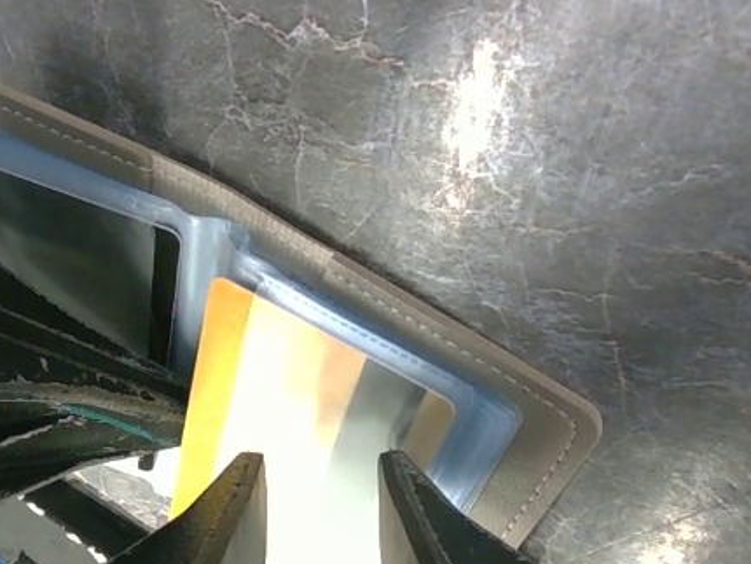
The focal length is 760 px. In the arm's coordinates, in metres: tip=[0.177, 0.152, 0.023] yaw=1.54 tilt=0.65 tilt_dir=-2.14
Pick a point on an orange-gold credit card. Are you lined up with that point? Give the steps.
Orange-gold credit card: at (299, 402)
Where the gripper would land if lowered straight down: (355, 435)
Offset right in the image ≈ -0.013 m
Offset up in the image ≈ 0.006 m
Image right, in the arm's axes = (cos(yaw), sin(yaw)) = (cos(1.54), sin(1.54)) = (0.031, 1.000)
Image up, in the arm's axes = (-sin(yaw), cos(yaw)) = (-1.000, 0.031)
Move = offset right * image right + offset up * image up = -0.013 * (0.031, 1.000) + 0.006 * (-1.000, 0.031) = (-0.006, -0.013) m
Target = tip + move = (0.177, 0.152) + (-0.006, -0.013) = (0.171, 0.139) m
Distance to move = sqrt((-0.006)^2 + (-0.013)^2) = 0.014 m
Lined up (within 0.02 m)? 0.014 < 0.02, so yes
